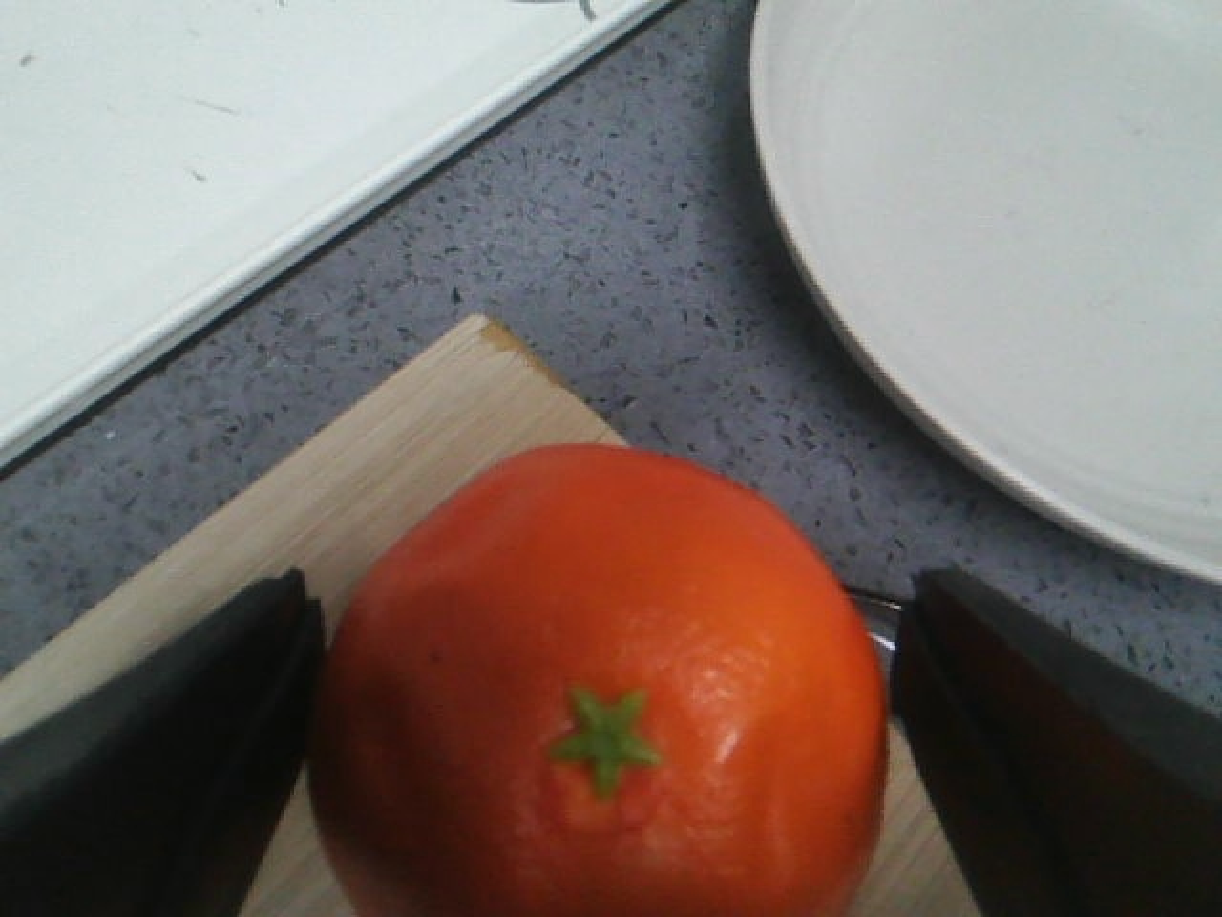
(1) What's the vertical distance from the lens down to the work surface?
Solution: approx. 16.5cm
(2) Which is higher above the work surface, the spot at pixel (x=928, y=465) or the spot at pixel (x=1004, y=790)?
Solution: the spot at pixel (x=1004, y=790)
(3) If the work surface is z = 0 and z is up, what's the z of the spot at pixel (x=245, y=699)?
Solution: approx. 6.3cm
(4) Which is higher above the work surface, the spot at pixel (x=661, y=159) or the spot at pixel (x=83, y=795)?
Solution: the spot at pixel (x=83, y=795)
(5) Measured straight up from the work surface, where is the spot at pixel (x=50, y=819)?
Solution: approx. 8.9cm
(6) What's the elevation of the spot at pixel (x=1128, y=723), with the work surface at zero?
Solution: approx. 9.1cm
